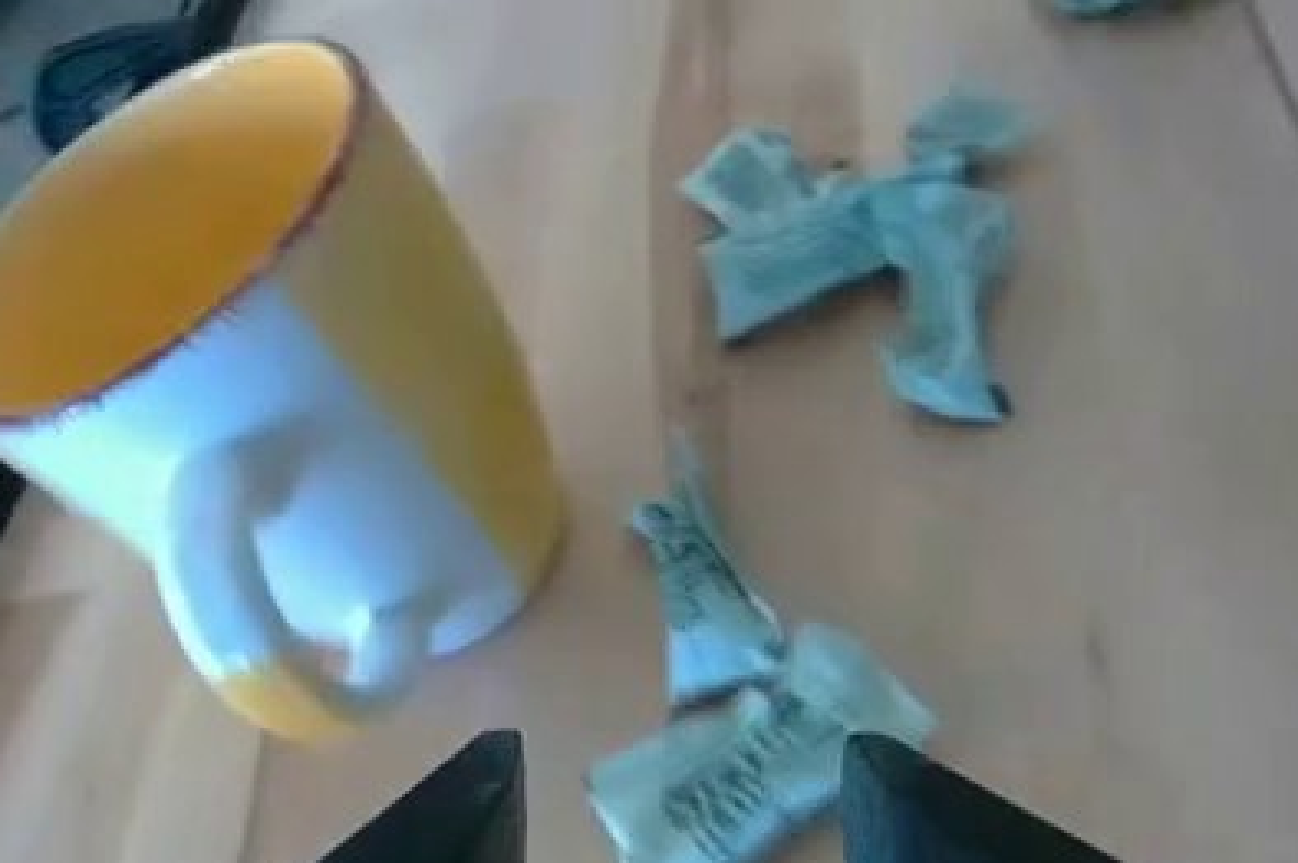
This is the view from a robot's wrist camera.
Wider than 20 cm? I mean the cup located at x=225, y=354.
no
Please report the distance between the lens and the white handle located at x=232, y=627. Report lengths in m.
0.150
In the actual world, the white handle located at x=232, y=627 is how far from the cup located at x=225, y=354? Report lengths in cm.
3.8
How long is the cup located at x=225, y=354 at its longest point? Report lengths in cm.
11.9
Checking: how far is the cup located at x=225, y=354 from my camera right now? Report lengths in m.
0.147
